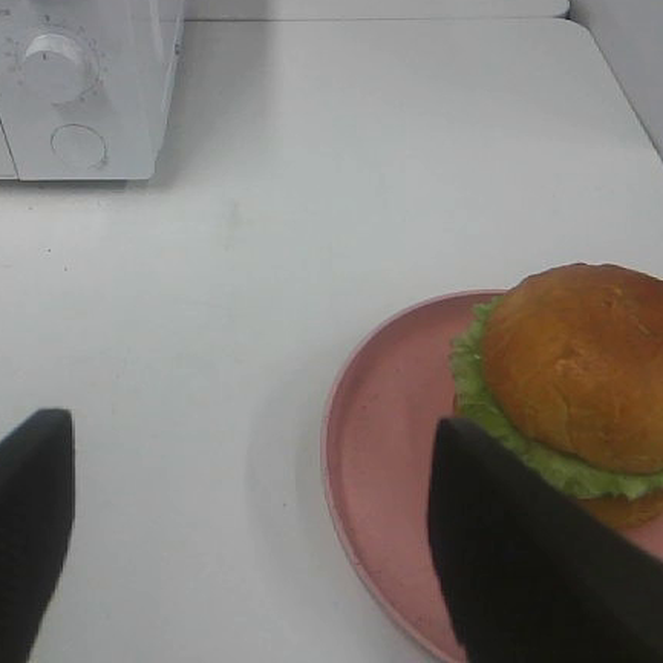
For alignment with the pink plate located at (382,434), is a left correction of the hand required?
no

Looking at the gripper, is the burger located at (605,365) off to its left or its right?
right

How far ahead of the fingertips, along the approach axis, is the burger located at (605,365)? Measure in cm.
17.8

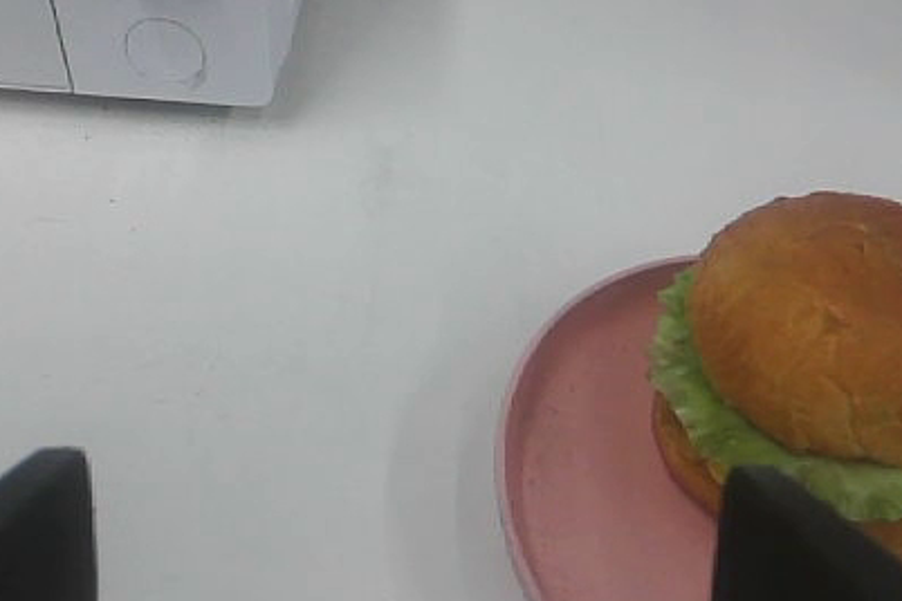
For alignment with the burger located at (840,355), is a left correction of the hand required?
no

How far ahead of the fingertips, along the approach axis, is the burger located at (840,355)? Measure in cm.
19.4

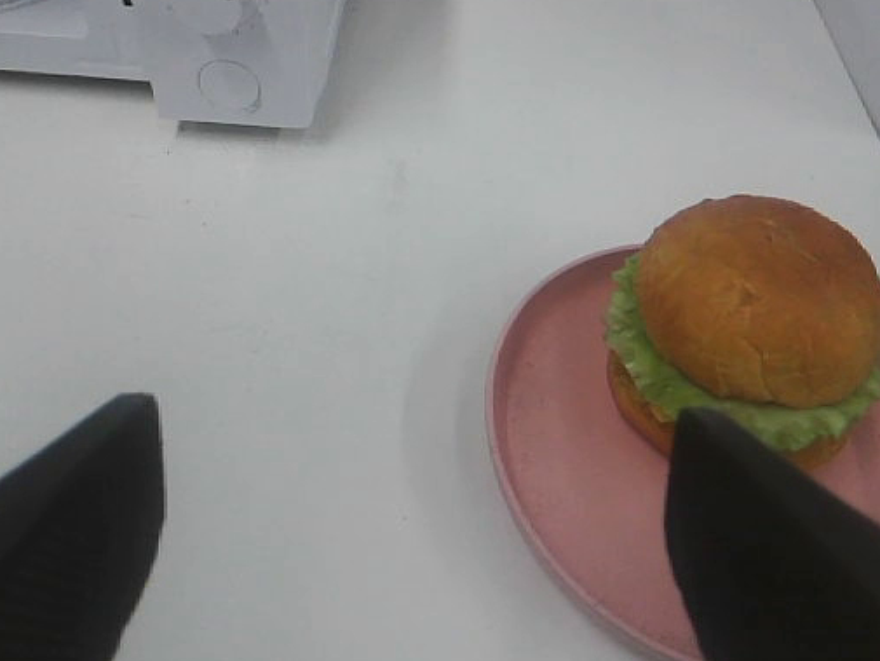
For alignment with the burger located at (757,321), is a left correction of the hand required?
no

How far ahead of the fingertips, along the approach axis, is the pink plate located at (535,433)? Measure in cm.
22.8

